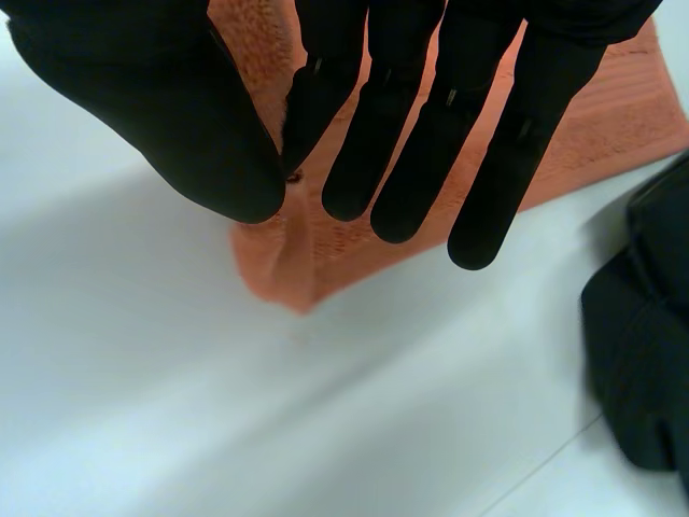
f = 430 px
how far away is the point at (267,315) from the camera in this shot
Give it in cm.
19.9
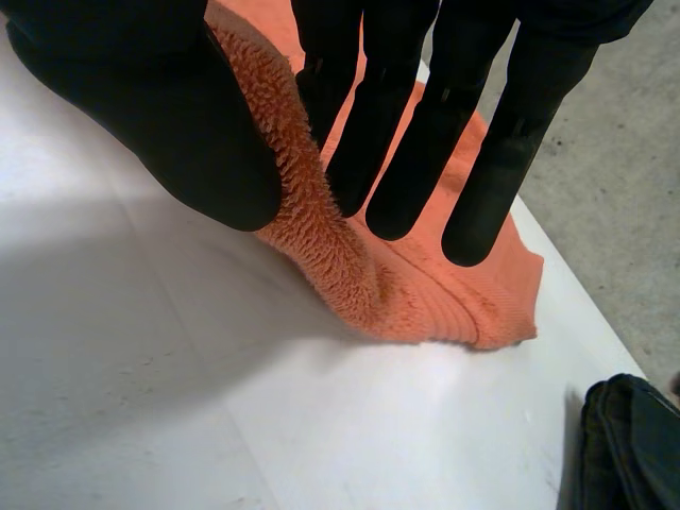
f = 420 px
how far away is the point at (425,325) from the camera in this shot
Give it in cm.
22.2
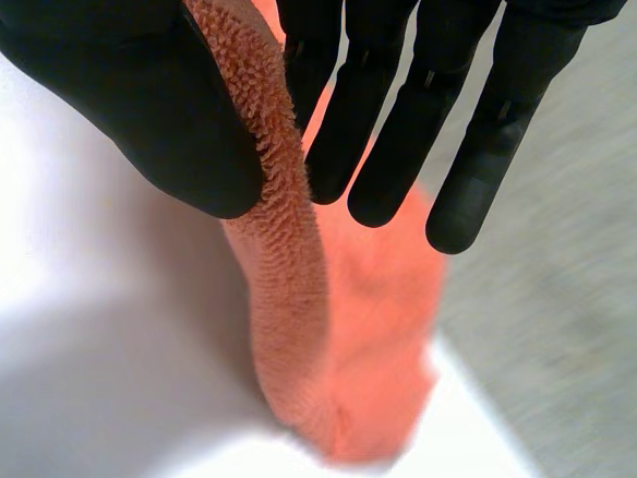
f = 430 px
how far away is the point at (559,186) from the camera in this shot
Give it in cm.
52.2
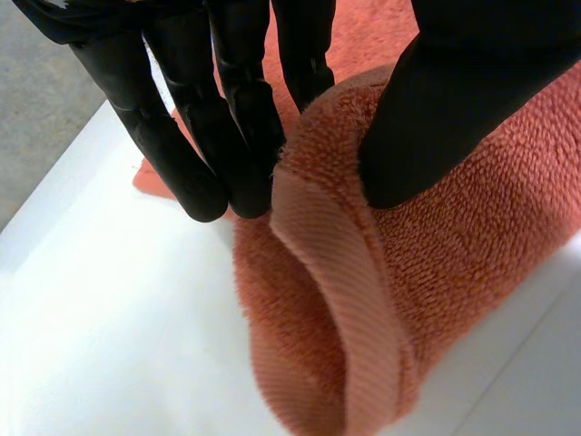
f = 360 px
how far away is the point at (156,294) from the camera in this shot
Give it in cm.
21.8
